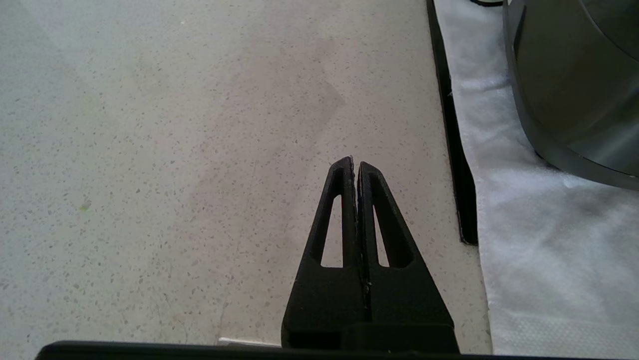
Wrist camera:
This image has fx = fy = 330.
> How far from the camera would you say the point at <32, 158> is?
363 mm
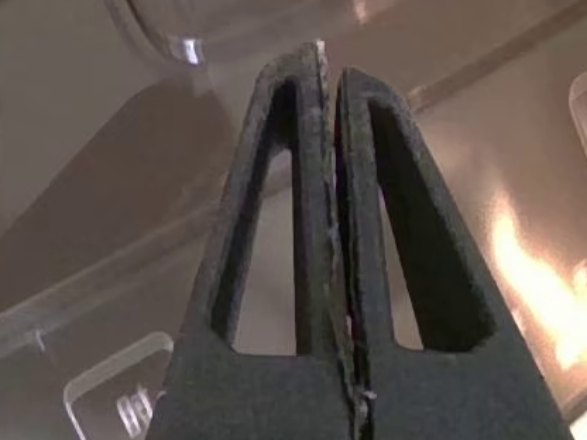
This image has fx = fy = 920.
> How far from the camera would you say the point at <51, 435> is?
145 mm
